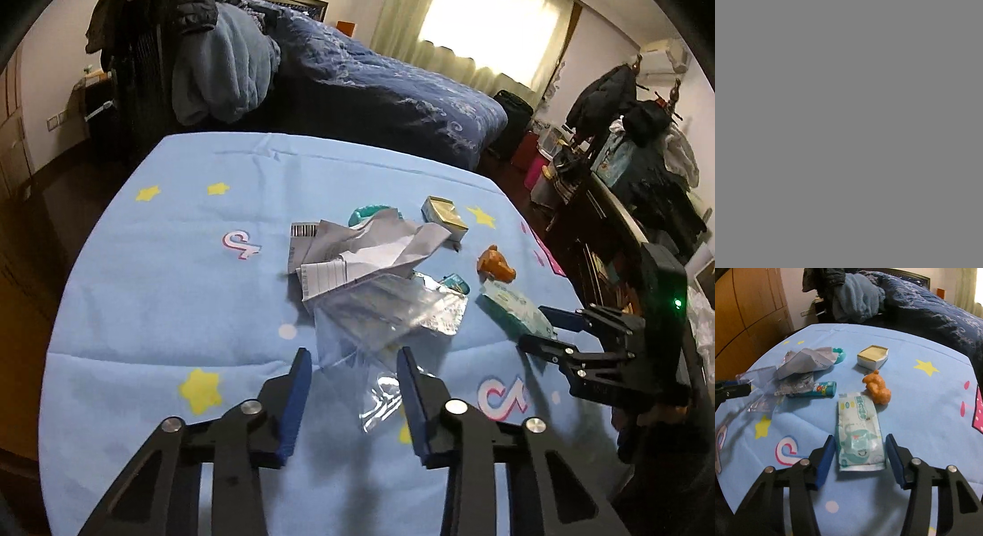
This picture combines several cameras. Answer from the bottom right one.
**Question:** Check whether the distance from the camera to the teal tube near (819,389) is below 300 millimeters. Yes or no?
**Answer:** yes

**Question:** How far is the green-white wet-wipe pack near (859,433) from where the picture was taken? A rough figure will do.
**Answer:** That's 116 millimeters.

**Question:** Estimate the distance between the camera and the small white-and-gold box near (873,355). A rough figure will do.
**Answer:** I'd say 193 millimeters.

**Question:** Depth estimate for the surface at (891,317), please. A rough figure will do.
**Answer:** Somewhere near 663 millimeters.

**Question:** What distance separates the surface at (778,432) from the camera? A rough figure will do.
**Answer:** About 149 millimeters.

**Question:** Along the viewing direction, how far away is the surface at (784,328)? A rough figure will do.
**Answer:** It's about 1255 millimeters away.

